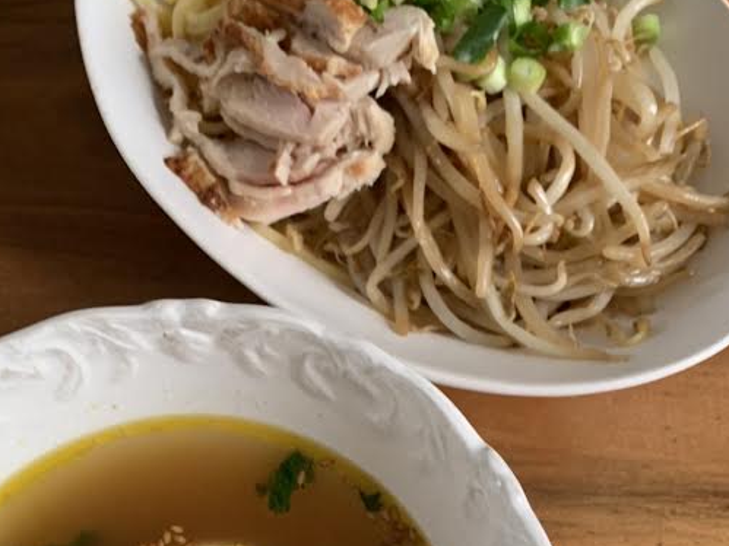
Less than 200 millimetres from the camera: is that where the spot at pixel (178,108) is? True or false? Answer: false
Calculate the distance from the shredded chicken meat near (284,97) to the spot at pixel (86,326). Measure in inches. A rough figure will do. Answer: I'd say 4 inches.
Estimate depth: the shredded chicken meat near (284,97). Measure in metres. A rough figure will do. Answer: Somewhere near 0.43 metres.
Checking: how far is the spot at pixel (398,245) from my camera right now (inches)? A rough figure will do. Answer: The spot at pixel (398,245) sits about 17 inches away.
